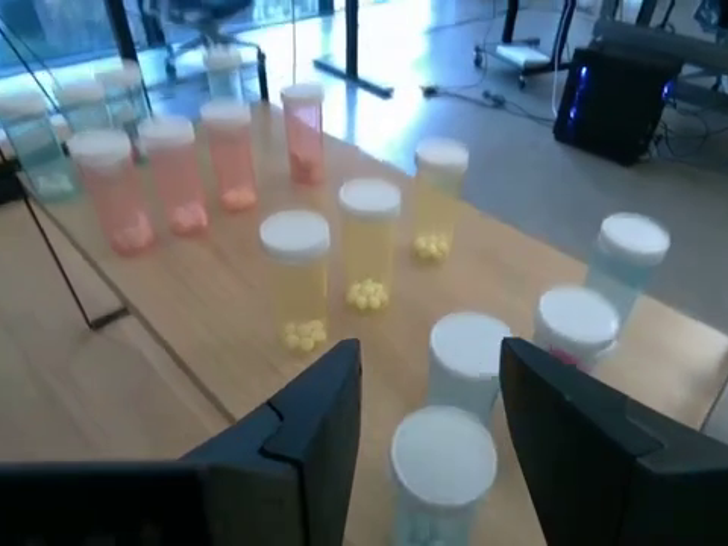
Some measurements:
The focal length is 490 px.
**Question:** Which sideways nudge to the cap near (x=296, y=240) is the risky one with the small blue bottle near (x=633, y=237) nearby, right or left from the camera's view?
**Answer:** right

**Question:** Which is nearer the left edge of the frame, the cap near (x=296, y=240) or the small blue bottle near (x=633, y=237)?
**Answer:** the cap

